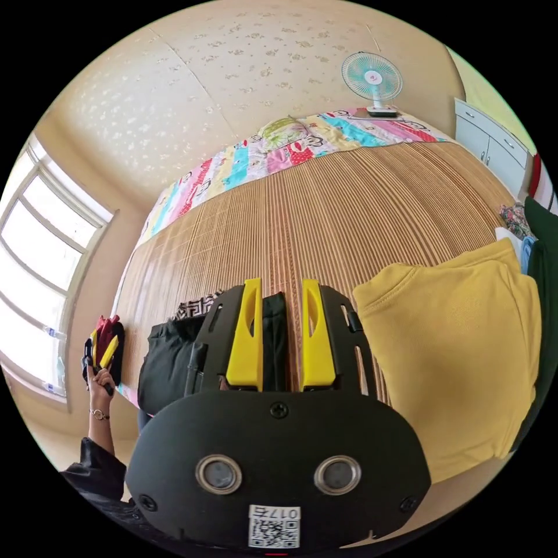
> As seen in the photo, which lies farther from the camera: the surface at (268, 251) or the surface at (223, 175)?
The surface at (223, 175).
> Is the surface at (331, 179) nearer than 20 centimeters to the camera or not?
No.
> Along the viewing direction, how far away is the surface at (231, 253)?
54.5 centimeters.
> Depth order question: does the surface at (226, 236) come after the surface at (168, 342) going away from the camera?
Yes.
